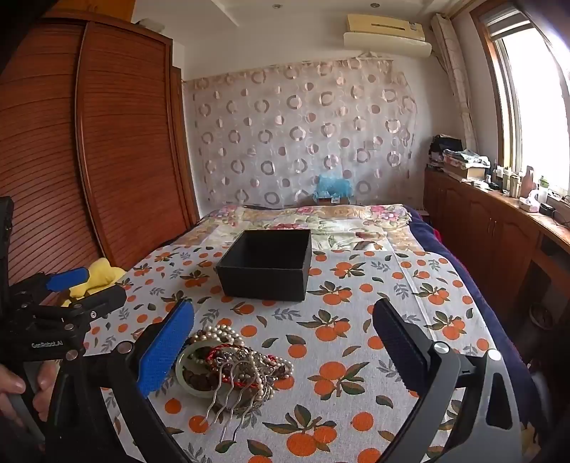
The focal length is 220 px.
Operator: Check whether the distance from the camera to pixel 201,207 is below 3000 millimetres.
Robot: Yep
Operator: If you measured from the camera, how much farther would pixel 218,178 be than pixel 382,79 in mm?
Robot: 744 millimetres
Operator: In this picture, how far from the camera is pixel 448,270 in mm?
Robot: 314 millimetres
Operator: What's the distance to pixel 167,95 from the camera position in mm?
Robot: 1043 millimetres
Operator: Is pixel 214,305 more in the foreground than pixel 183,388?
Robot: Nope
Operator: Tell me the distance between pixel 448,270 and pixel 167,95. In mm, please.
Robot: 1615 millimetres
